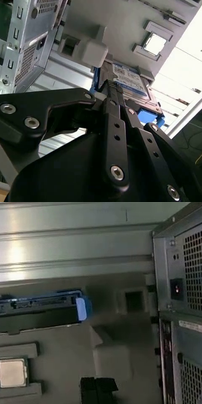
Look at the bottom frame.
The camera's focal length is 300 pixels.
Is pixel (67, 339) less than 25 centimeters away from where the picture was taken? No.
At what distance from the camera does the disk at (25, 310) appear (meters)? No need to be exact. 0.22 meters.
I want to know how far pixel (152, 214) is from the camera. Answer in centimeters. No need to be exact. 38 centimeters.
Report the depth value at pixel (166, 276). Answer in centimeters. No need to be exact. 37 centimeters.
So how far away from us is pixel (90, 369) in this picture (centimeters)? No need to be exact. 38 centimeters.
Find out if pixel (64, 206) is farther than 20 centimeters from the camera Yes.
